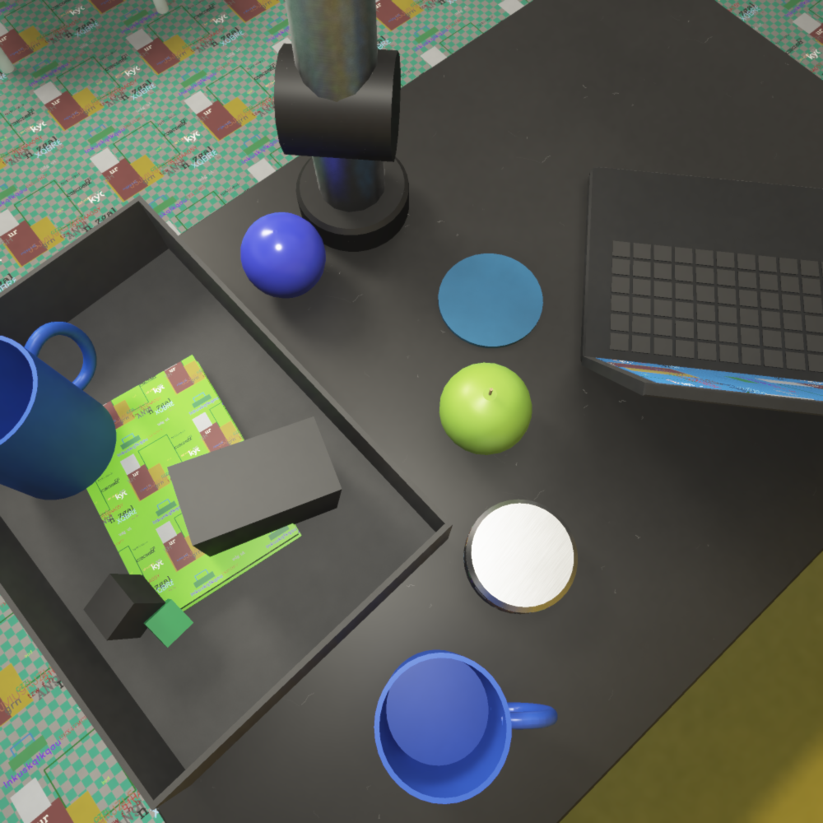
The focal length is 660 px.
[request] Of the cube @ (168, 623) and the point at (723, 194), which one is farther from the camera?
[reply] The point at (723, 194).
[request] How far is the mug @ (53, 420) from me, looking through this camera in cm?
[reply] Roughly 45.5 centimetres.
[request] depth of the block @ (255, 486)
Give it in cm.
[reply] Roughly 45.2 centimetres.
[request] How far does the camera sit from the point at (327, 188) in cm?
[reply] Roughly 57.5 centimetres.
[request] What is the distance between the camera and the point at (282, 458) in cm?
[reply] Roughly 46.1 centimetres.
